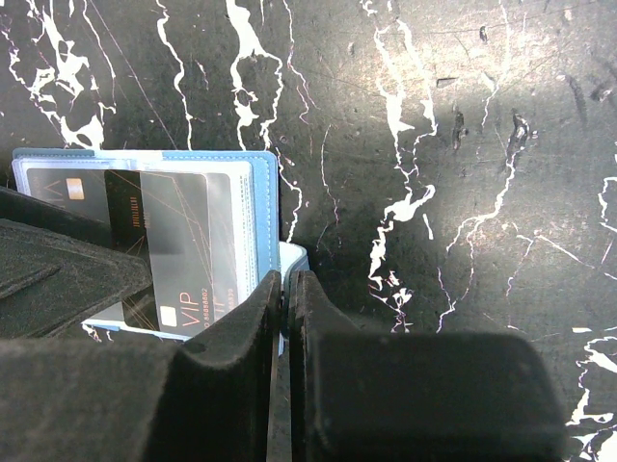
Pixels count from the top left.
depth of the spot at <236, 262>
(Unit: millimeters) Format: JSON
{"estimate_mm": 178}
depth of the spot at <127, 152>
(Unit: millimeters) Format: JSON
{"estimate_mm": 187}
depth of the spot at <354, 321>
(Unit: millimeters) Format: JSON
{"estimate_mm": 181}
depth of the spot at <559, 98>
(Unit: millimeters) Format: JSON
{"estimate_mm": 133}
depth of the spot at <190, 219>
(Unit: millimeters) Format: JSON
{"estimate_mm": 177}
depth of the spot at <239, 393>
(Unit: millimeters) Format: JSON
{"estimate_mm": 49}
